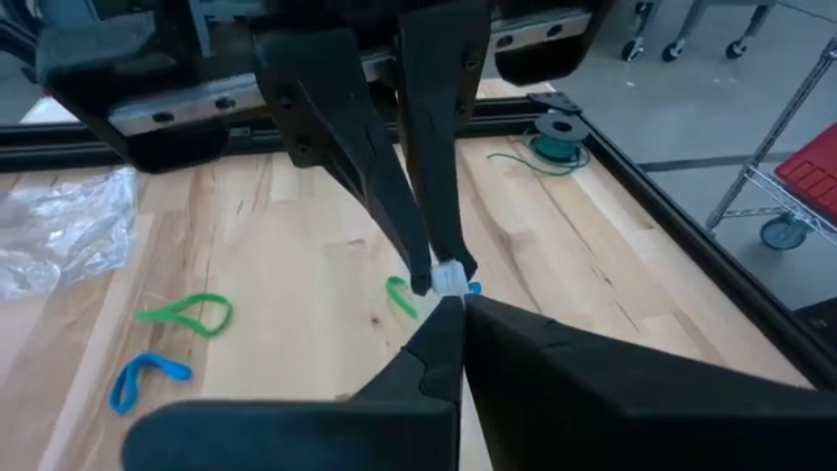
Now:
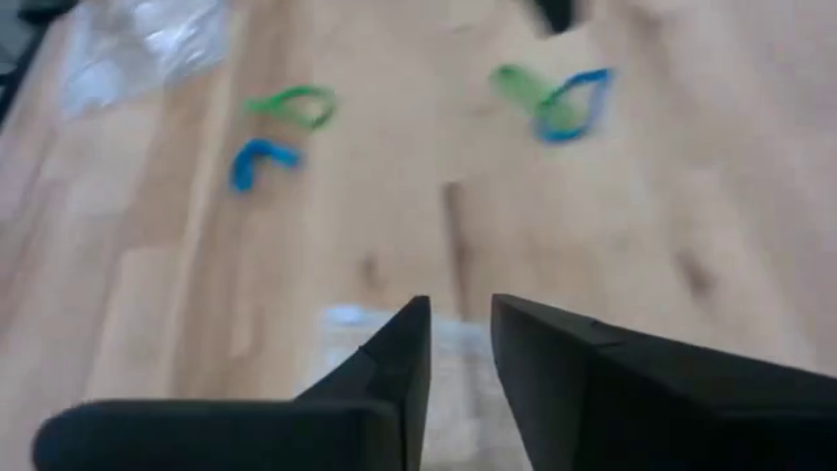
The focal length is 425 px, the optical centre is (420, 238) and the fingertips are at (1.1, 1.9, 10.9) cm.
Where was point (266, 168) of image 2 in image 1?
[155, 380]
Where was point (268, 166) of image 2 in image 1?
[158, 379]
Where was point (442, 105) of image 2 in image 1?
[336, 314]
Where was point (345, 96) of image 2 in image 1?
[244, 304]
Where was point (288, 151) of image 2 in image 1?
[180, 366]
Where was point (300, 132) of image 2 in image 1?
[195, 342]
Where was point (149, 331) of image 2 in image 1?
out of view
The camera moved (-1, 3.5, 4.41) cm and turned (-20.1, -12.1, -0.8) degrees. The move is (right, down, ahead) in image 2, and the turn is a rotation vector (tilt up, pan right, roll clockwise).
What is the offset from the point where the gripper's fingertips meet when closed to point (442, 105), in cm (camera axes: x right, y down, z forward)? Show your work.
In image 1: (336, 314)
Lens distortion: small
Without the rotation = (336, 314) rotated by (20.1, 12.1, 0.8) degrees = (428, 162)
Shift in y = 162 - 105 = 57 px
Pixels from centre = 162 - 238 = -76 px
Depth = (focal length · move down - pixels from centre · move ahead) / shift = (425 · 3.5 - (-76) · 4.41) / 57 = (1487.5 - (-335.16)) / 57 = 1822.66 / 57 = 32.0 cm
Right of the camera = (x - centre x) · depth / focal length = (442 - 420) · 32.0 / 425 = 1.7 cm
Down from the camera = (y - centre y) · depth / focal length = (105 - 238) · 32.0 / 425 = -10.0 cm
Offset = (right, down, depth) - fingertips = (1.7, -10.0, 32.0) - (1.1, 1.9, 10.9) = (0.6, -11.9, 21.1) cm
Between the fingers? no
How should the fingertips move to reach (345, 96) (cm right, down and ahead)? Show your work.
In image 1: (244, 304)
Lens distortion: small
Without the rotation = (244, 304) rotated by (20.1, 12.1, 0.8) degrees = (342, 152)
Shift in y = 152 - 96 = 56 px
Pixels from centre = 152 - 238 = -86 px
Depth = (focal length · move down - pixels from centre · move ahead) / shift = (425 · 3.5 - (-86) · 4.41) / 56 = (1487.5 - (-379.26)) / 56 = 1866.76 / 56 = 33.3 cm
Right of the camera = (x - centre x) · depth / focal length = (345 - 420) · 33.3 / 425 = -5.9 cm
Down from the camera = (y - centre y) · depth / focal length = (96 - 238) · 33.3 / 425 = -11.1 cm
Offset = (right, down, depth) - fingertips = (-5.9, -11.1, 33.3) - (1.1, 1.9, 10.9) = (-7.0, -13.0, 22.4) cm
Between the fingers? no
